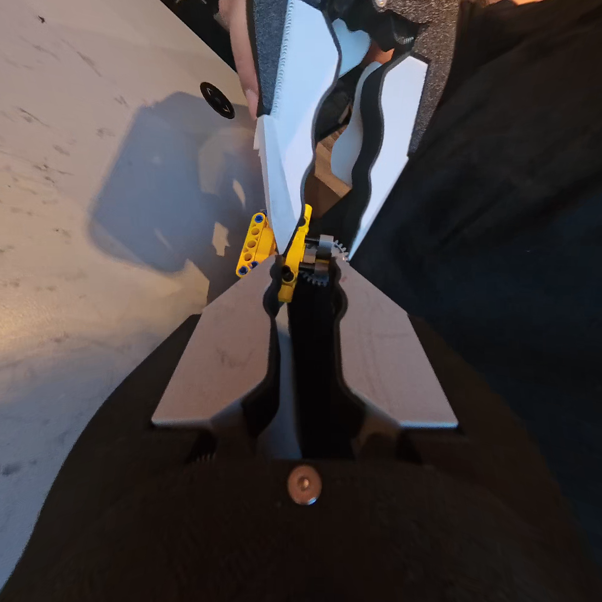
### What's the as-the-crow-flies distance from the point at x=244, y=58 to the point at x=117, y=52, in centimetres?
about 12.3 cm

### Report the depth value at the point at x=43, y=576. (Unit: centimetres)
about 4.6 cm

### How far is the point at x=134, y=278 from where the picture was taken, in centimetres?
about 13.9 cm

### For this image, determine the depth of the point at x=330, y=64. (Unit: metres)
about 0.113 m

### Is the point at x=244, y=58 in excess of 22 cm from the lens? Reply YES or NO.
NO

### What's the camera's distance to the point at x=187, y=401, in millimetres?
about 70 mm

